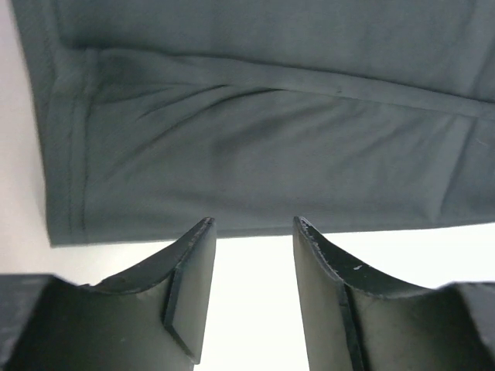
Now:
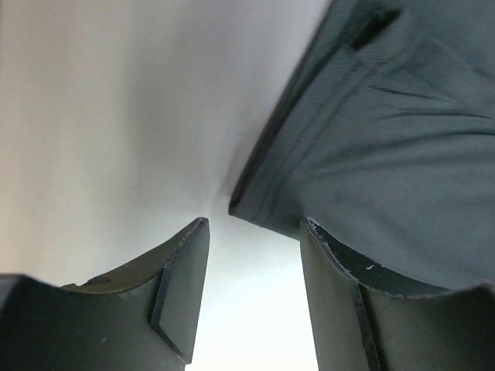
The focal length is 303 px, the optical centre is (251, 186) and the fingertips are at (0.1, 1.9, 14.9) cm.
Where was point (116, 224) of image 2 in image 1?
out of view
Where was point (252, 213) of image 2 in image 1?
[66, 237]
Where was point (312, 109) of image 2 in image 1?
[64, 140]
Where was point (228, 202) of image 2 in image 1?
[47, 236]
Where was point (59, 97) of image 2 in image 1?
out of view
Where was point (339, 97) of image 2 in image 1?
[80, 122]
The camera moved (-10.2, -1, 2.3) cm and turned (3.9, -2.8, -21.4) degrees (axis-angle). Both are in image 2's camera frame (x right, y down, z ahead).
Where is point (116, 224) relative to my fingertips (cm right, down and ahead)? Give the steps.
Match in image 1: out of view, so can't triangulate
Depth by eye ≈ 15.9 cm
Right of the camera = (x - centre x) · depth / focal length = (116 - 251) · 15.9 / 303 = -7.1 cm
Down from the camera = (y - centre y) · depth / focal length = (224 - 186) · 15.9 / 303 = 2.0 cm
Offset = (right, down, depth) - fingertips = (-7.1, 2.0, 15.9) - (0.1, 1.9, 14.9) = (-7.2, 0.1, 1.0) cm
Between the fingers? no
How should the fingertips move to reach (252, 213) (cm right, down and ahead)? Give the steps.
Match in image 1: (66, 237)
Lens distortion: small
With the camera's turn undone = (66, 237) rotated by (-3.9, 2.8, 21.4) degrees = (75, 189)
Disparity in x = 75 - 252 = -177 px
Pixels from centre = 75 - 251 = -176 px
Depth = (focal length · move right - pixels from centre · move ahead) / disparity = (303 · (-10.2) - (-176) · 2.3) / (-177) = (-3090.6 - (-404.8)) / (-177) = -2685.8 / (-177) = 15.2 cm
Right of the camera = (x - centre x) · depth / focal length = (252 - 251) · 15.2 / 303 = 0.1 cm
Down from the camera = (y - centre y) · depth / focal length = (213 - 186) · 15.2 / 303 = 1.4 cm
Offset = (right, down, depth) - fingertips = (0.1, 1.4, 15.2) - (0.1, 1.9, 14.9) = (0.0, -0.5, 0.3) cm
Between the fingers? maybe
